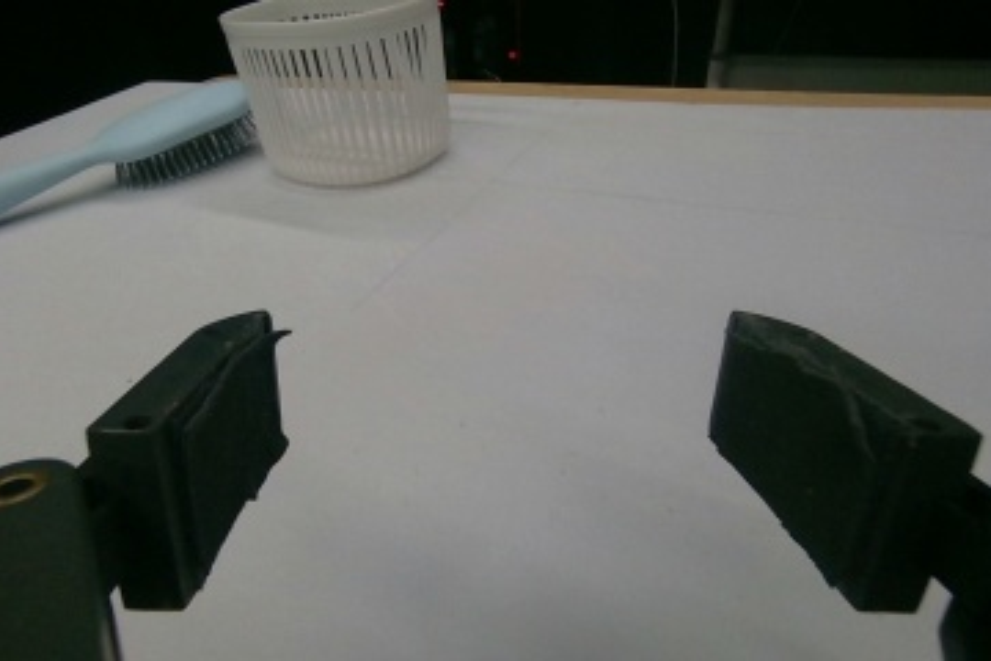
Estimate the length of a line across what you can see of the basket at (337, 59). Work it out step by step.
Real span ~ 11.3 cm
Edges: (249, 92), (444, 92)
Apparent span = 444 - 249 = 195 px
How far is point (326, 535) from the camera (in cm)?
16.9
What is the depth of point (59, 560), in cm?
5.2
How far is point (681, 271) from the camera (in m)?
0.252
